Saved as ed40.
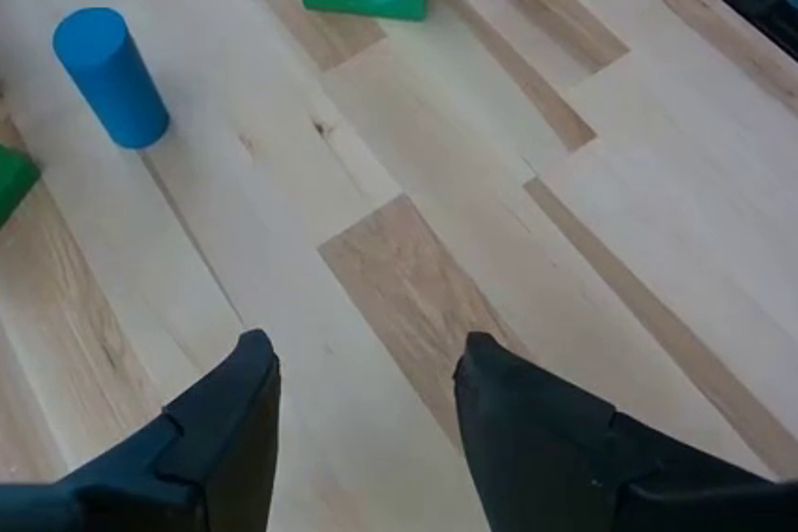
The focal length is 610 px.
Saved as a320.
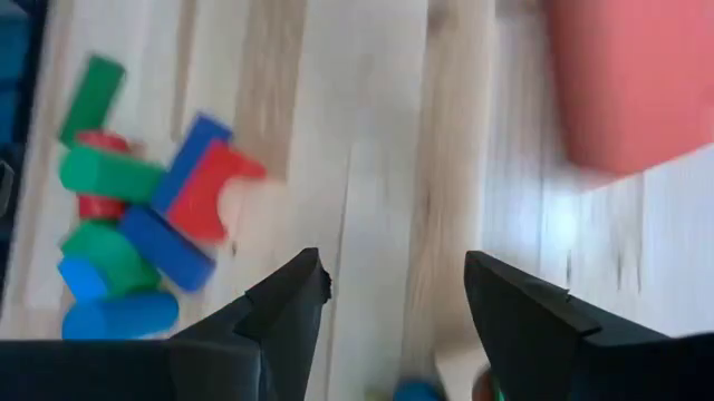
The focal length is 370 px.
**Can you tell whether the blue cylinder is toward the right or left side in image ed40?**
left

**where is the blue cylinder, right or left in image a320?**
left

